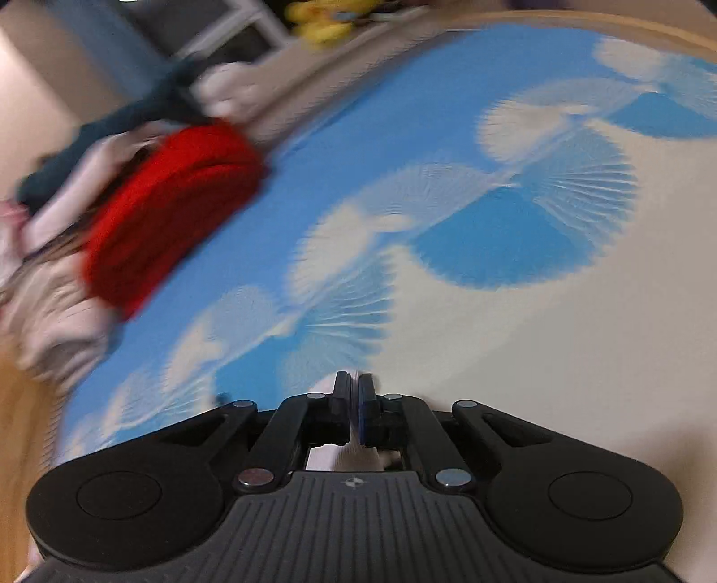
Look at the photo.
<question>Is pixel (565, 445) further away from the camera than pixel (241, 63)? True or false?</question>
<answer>false</answer>
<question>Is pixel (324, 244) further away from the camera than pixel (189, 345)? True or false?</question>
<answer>false</answer>
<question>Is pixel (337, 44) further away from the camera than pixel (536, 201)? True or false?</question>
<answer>true</answer>
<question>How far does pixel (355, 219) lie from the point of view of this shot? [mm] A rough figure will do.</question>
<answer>~431 mm</answer>
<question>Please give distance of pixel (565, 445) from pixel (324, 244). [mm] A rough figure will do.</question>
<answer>~400 mm</answer>
